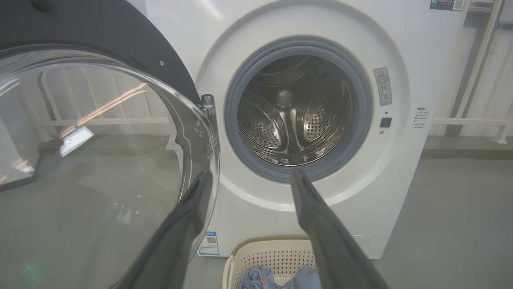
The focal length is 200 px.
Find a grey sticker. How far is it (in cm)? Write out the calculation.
Pixel: (380, 71)
Opposite edges: (380, 67), (387, 104)
Span in pixels = sqrt((387 - 380)^2 + (104 - 67)^2) = 38 px
True span ≈ 8.0 cm
Distance from the camera = focal length * true span / span in pixels = 200 * 8.0 / 38 = 42.1 cm
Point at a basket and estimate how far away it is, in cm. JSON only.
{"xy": [283, 254], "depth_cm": 56.0}
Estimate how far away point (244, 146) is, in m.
0.478
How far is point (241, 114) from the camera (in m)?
0.453
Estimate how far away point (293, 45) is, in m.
0.384
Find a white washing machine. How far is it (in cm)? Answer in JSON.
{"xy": [316, 73], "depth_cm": 41.5}
